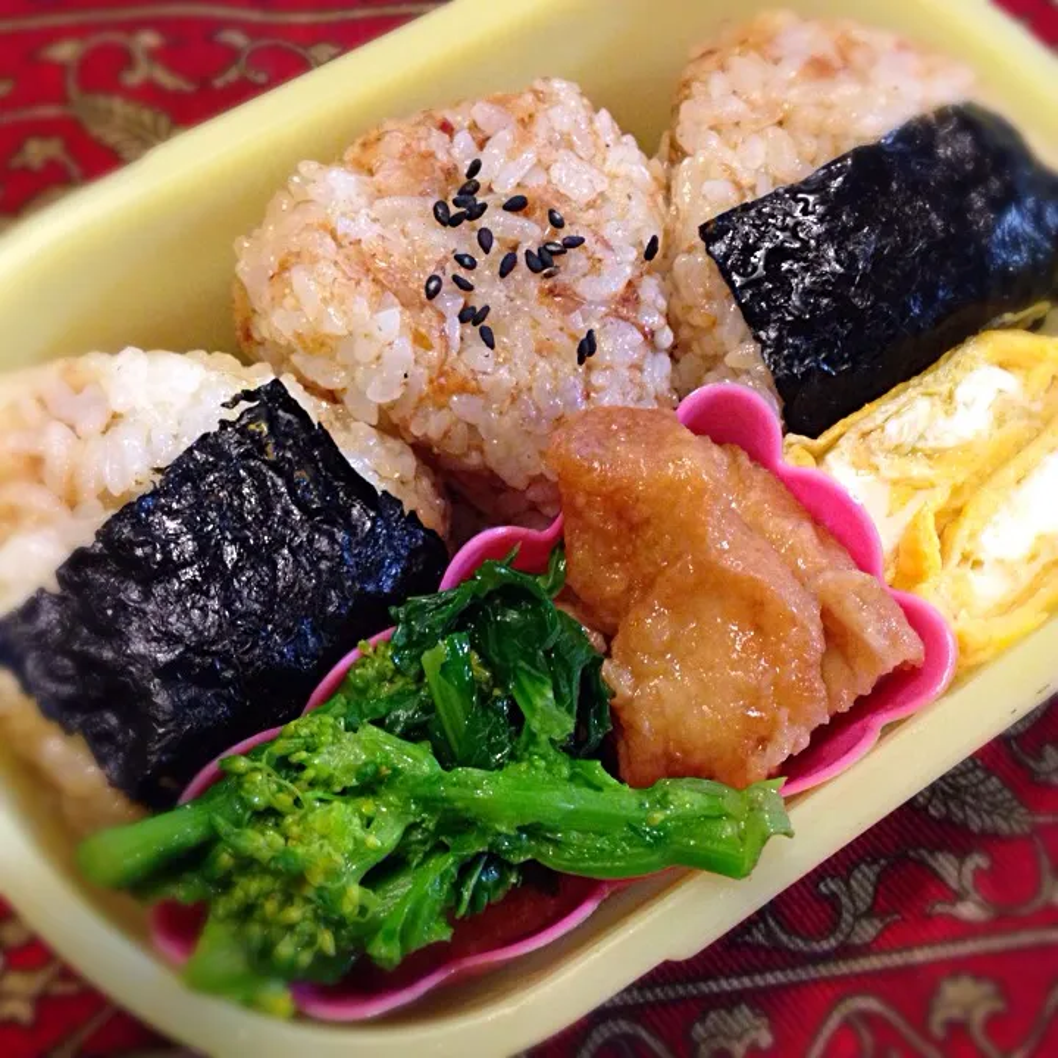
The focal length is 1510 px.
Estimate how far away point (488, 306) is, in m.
0.20
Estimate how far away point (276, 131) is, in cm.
20.0
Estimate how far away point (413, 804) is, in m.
0.16
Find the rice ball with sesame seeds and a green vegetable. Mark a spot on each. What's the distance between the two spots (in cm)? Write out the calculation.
Rice ball with sesame seeds: pixel (469, 282), depth ≈ 19.7 cm
Green vegetable: pixel (419, 805), depth ≈ 16.4 cm
Gap in the image plane ≈ 6.2 cm
Depth gap = 19.7 - 16.4 = 3.3 cm
Straight-line distance = sqrt(gap in the image plane^2 + depth gap^2) = sqrt(6.2^2 + 3.3^2) = 7.0 cm
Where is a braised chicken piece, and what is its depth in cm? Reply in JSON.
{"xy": [714, 600], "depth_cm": 17.0}
